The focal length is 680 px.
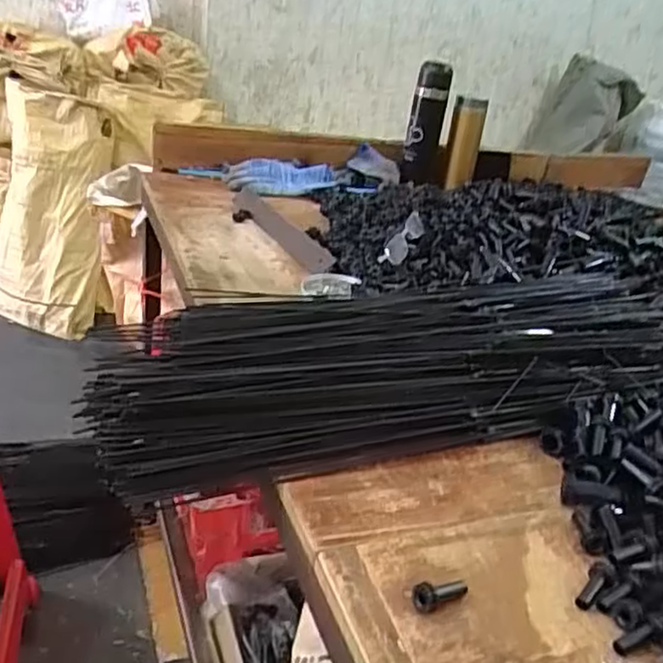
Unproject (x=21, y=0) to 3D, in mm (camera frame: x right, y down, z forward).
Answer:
(-1096, -1171, 2406)

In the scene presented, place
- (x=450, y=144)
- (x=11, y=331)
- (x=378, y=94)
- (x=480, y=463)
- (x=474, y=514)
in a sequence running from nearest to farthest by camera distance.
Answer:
(x=474, y=514)
(x=480, y=463)
(x=450, y=144)
(x=11, y=331)
(x=378, y=94)

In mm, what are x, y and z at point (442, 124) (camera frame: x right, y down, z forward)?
(203, -379, 1245)

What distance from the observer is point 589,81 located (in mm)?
2649

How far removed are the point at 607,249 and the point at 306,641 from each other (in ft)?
2.295

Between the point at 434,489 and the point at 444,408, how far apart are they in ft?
0.254

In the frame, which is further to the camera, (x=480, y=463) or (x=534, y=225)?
(x=534, y=225)

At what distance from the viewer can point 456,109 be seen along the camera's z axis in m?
1.230

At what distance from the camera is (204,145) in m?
1.190

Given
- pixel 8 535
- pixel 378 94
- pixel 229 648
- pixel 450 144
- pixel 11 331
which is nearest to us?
pixel 229 648

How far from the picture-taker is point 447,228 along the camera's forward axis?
98.2cm

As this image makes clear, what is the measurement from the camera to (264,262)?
35.44 inches

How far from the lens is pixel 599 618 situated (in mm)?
450

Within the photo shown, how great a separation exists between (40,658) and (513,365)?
0.984 m

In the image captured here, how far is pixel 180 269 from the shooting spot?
0.880m

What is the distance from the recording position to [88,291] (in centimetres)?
189.1

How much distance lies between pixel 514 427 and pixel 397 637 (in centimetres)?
25.3

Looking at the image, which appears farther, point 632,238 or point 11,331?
point 11,331

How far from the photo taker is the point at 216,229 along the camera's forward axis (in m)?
0.998

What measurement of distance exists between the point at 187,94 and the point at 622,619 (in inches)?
76.76

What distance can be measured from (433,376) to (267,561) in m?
0.623

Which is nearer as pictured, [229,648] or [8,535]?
[229,648]

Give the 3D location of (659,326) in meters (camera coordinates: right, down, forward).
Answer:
(0.333, -0.005, 0.691)
